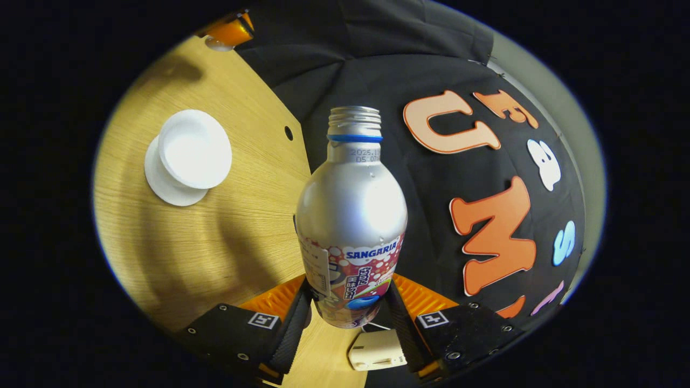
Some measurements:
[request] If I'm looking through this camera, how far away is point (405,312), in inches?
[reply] 3.0 inches
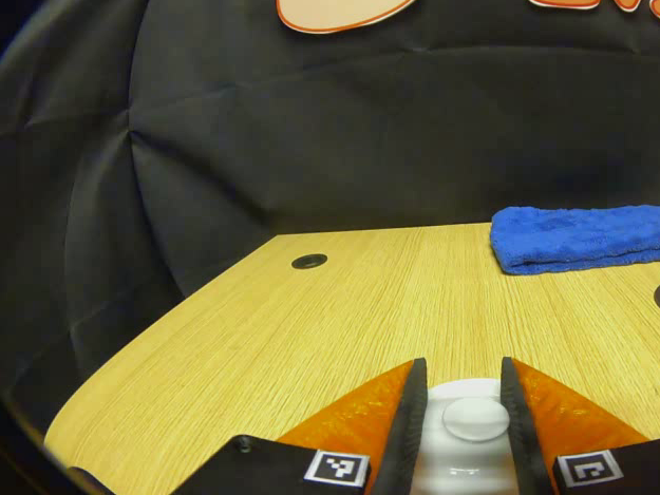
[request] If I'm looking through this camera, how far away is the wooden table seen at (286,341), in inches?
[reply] 13.2 inches
